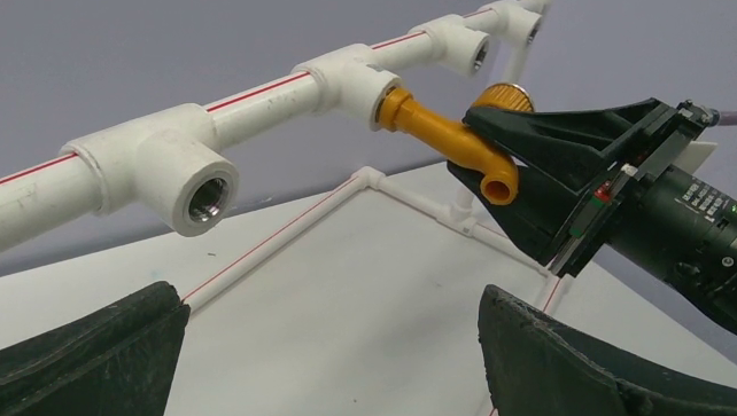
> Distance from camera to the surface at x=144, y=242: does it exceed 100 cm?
no
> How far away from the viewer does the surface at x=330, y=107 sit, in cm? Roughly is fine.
30
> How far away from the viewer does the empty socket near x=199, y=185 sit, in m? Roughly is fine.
0.20
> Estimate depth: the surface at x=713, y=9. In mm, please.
687
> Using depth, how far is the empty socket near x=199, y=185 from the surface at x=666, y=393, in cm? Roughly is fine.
17
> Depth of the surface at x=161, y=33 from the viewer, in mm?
572
